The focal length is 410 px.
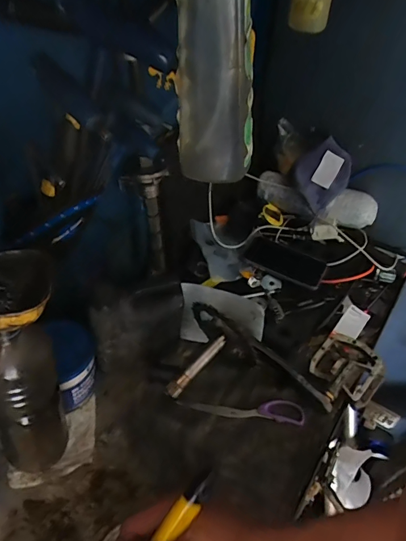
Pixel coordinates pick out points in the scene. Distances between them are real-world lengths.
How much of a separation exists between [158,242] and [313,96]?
41.4 centimetres

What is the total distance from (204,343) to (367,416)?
730 millimetres

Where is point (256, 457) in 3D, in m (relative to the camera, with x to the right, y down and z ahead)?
(0.075, 0.260, 0.582)

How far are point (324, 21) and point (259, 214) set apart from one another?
457 millimetres

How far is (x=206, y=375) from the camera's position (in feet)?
2.185

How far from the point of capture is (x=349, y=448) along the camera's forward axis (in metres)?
1.088

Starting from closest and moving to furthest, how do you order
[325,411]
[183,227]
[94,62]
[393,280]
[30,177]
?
[94,62], [30,177], [325,411], [183,227], [393,280]

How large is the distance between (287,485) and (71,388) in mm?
319

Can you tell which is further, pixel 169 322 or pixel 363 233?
pixel 363 233

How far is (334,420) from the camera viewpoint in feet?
2.040

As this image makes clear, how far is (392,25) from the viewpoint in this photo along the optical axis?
0.419 metres

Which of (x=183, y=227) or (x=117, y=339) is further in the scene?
(x=183, y=227)

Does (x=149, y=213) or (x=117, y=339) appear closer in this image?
(x=117, y=339)

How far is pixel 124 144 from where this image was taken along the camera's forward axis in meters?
0.497

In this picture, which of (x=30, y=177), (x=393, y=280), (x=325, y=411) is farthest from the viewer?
(x=393, y=280)

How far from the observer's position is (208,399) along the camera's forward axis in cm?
65.1

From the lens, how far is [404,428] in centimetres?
121.4

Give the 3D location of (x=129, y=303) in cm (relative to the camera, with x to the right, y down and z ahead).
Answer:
(-9.9, 4.4, 55.7)

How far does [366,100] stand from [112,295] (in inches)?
21.66

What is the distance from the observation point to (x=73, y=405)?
0.603 m

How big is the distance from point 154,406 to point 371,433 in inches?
35.67

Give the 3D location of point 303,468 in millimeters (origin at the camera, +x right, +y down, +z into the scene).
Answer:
(137, 268, 567)

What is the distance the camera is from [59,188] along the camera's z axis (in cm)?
47.7
